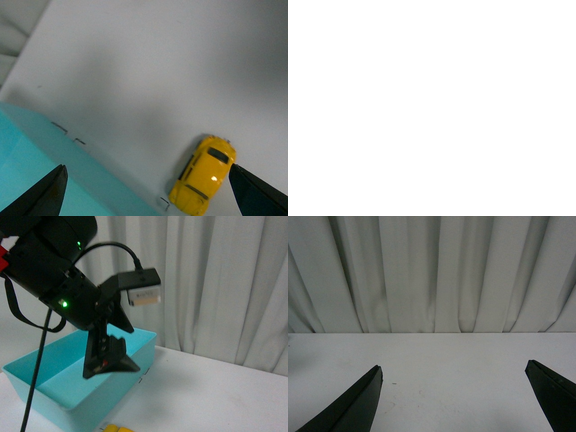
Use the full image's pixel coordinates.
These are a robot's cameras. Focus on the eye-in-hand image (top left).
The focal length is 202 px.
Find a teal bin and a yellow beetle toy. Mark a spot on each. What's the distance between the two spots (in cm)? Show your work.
Teal bin: pixel (11, 166), depth ≈ 35.9 cm
Yellow beetle toy: pixel (203, 176), depth ≈ 22.4 cm
Offset across the image ≈ 29.5 cm
Depth offset = 35.9 − 22.4 = 13.5 cm
Total distance = √(offset across the image² + depth offset²) = √(29.5² + 13.5²) = 32.4 cm
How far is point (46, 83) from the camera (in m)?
0.357
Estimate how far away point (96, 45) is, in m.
0.334
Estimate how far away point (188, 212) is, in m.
0.235
